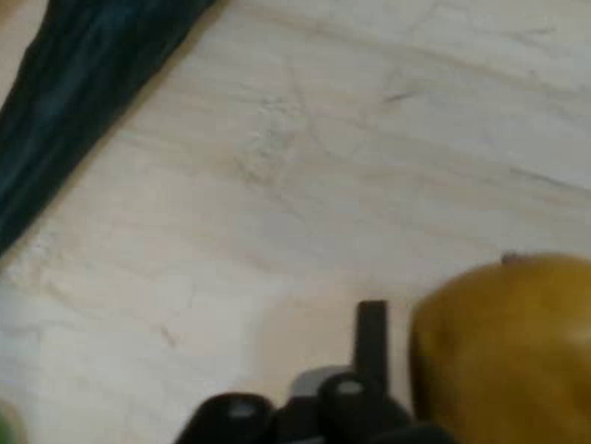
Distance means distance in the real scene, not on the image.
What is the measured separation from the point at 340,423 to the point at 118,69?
14.0 centimetres

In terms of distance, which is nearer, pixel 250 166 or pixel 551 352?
pixel 551 352

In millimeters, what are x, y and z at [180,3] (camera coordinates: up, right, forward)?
(57, -30, 235)

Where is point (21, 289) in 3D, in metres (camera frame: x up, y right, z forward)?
(-0.018, -0.075, 0.256)

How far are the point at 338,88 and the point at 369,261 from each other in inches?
1.91

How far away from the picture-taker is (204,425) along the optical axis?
0.13 metres

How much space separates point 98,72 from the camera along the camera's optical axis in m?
0.23

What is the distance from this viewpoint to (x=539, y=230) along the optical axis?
0.759ft

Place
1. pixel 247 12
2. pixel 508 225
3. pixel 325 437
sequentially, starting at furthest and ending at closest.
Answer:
pixel 247 12 > pixel 508 225 > pixel 325 437

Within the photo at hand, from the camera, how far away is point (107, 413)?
0.814 feet

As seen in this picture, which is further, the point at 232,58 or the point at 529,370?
the point at 232,58

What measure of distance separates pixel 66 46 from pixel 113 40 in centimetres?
1.2

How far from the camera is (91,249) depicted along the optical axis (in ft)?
0.83

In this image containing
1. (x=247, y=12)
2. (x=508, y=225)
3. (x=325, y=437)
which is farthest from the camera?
(x=247, y=12)

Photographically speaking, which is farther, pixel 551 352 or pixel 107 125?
pixel 107 125

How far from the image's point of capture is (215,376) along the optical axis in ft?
0.80

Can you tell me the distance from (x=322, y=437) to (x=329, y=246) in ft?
0.37

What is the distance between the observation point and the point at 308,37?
25.0cm

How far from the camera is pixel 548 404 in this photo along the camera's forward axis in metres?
0.15

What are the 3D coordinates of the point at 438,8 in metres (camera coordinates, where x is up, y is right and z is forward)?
(0.059, 0.039, 0.244)

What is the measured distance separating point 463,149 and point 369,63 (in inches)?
1.40

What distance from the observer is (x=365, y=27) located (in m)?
0.25

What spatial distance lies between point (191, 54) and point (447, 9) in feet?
0.24
